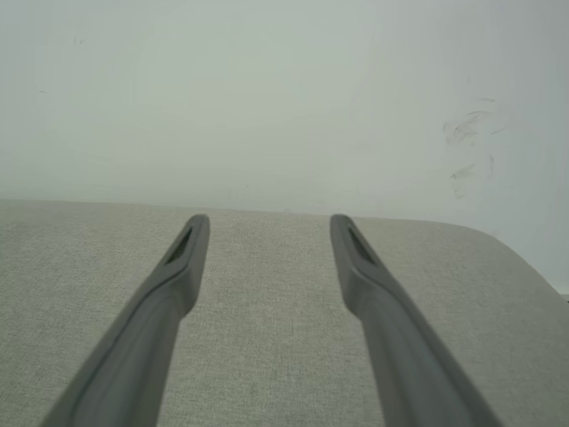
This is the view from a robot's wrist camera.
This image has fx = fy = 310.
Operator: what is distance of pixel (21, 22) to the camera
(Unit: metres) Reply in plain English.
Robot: From where the picture was taken, pixel (21, 22) is about 0.510 m away.
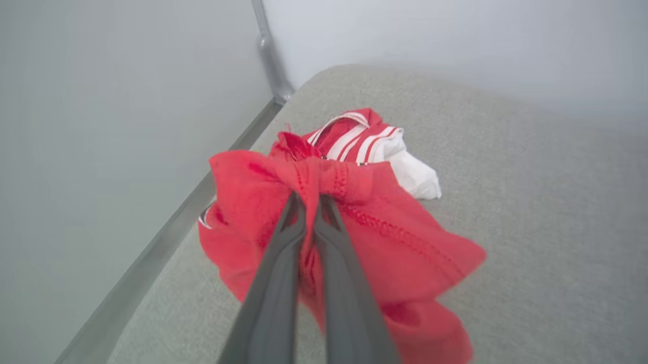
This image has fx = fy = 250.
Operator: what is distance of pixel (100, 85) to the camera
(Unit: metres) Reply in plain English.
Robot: From where the picture was taken, pixel (100, 85) is about 0.355 m away.
